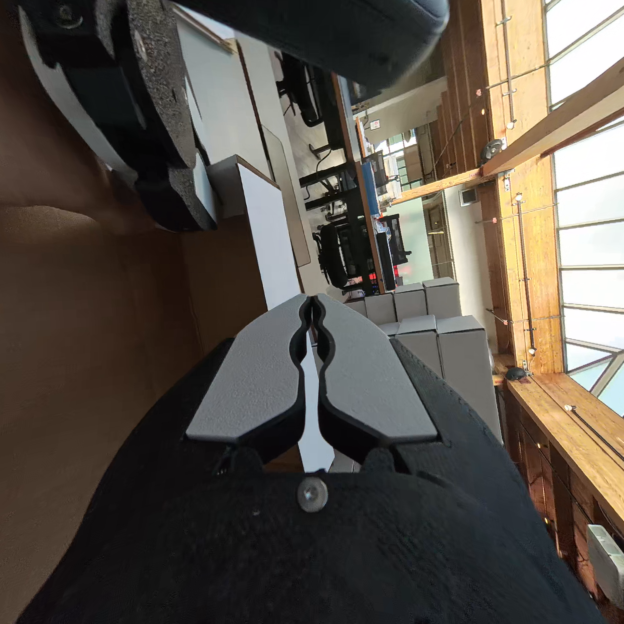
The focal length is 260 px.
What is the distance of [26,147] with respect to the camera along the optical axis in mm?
74

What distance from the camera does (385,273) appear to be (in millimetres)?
1845

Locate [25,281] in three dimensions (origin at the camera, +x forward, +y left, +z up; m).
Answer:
(0.131, 0.144, 0.015)

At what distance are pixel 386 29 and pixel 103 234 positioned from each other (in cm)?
18.8

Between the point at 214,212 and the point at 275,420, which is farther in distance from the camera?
the point at 214,212

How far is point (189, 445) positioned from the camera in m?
0.06

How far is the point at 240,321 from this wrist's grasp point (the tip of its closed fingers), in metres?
0.08

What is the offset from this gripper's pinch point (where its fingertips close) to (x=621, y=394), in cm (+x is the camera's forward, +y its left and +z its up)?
(465.9, -568.6, -151.3)

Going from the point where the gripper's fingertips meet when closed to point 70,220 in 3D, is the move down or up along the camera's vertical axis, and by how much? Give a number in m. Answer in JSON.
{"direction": "up", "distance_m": 0.047}

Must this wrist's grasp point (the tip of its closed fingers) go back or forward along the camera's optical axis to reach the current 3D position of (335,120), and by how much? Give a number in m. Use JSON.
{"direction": "forward", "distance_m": 1.445}

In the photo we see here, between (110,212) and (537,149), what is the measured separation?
5571mm

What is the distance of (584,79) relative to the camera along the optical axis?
444.9 cm

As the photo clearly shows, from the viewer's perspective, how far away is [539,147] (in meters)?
3.80

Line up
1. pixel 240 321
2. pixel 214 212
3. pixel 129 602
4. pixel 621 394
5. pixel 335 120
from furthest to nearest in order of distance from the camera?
pixel 621 394, pixel 335 120, pixel 240 321, pixel 214 212, pixel 129 602

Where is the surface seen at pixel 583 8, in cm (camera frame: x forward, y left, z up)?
(425.5, -441.4, 492.6)

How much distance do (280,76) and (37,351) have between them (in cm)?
397.8

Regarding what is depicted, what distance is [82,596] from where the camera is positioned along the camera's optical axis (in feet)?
0.13

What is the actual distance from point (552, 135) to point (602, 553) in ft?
16.74

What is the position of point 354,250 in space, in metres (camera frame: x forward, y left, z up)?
(1.814, -0.296, 0.429)

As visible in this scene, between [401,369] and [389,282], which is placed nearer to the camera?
[401,369]

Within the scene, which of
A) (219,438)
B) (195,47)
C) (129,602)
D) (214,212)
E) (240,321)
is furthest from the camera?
(195,47)

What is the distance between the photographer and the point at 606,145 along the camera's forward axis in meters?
4.44

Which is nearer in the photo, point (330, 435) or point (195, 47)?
point (330, 435)

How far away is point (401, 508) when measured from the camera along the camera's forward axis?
48 millimetres

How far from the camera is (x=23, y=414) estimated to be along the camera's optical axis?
12.2 centimetres

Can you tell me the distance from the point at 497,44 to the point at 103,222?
7.67 metres

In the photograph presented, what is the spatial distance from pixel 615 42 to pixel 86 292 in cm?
739.6
